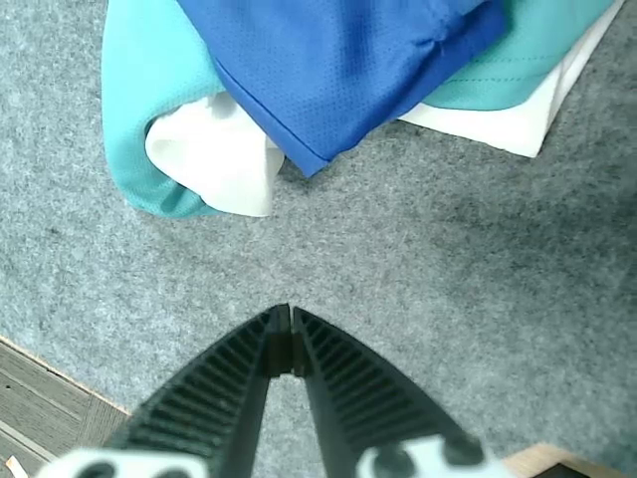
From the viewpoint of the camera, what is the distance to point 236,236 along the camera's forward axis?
22.6 cm

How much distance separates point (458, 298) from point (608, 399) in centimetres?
7.0

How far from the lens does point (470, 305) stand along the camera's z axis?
7.70 inches

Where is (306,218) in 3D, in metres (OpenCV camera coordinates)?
(-0.005, -0.010, 0.215)

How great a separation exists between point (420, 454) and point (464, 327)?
0.129 metres

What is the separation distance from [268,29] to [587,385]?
7.12 inches

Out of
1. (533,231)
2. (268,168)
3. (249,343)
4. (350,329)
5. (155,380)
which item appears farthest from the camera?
(155,380)

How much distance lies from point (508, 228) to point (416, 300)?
1.94 inches

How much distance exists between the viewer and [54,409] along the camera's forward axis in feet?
3.669

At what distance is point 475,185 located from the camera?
0.191m

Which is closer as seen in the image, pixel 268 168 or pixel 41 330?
pixel 268 168

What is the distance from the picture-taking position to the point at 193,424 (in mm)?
88

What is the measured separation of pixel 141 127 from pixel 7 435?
138.1 cm

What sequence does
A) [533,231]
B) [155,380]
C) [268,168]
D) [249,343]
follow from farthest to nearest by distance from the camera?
[155,380]
[533,231]
[268,168]
[249,343]

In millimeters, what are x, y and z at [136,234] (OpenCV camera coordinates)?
(-97, -3, 243)

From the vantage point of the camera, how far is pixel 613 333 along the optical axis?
0.590 ft

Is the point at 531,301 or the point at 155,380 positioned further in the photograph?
the point at 155,380

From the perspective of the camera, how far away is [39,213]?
26.1 cm

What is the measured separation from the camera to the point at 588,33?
6.61 inches

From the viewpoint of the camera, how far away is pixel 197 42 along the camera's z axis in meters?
0.139

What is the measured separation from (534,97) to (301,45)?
9.5 cm

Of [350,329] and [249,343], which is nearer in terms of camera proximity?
[249,343]

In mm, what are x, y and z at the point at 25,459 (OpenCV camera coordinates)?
(-754, 569, 1158)
